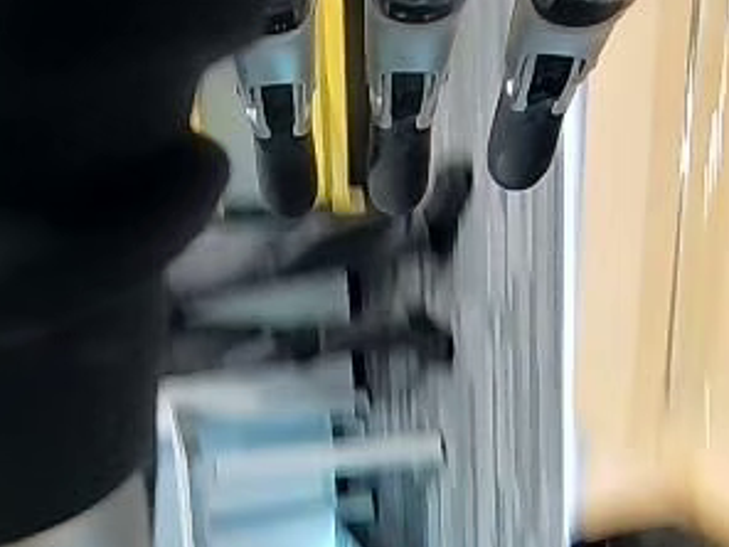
depth of the surface at [25, 341]: 2.5in.
measured depth of the surface at [567, 65]: 5.6in.
shallower of the surface at [126, 437] and the surface at [612, 13]: The surface at [126, 437].
distance from camera to the surface at [75, 390]: 2.8in.
depth to the surface at [13, 331]: 2.4in.
